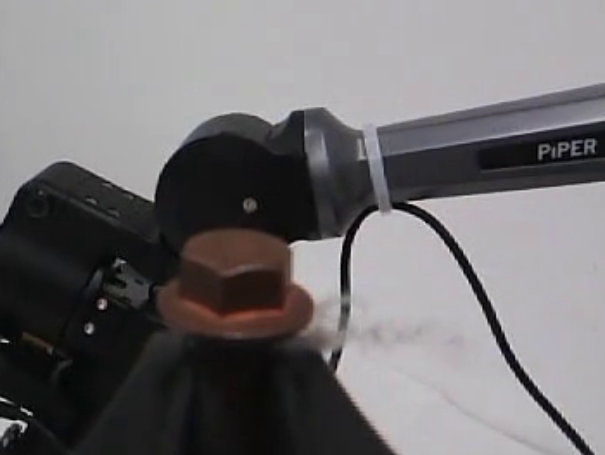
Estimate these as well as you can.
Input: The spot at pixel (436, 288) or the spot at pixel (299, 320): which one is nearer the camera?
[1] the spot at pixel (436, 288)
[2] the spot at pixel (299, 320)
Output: 2
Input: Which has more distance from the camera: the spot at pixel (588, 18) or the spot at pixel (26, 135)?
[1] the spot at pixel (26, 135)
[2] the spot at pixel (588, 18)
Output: 1
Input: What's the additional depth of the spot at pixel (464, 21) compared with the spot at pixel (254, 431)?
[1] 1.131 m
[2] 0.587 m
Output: 2
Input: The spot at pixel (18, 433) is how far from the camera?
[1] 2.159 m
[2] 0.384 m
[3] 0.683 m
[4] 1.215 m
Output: 2
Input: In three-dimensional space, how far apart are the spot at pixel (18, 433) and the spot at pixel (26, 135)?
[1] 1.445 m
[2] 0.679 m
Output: 2
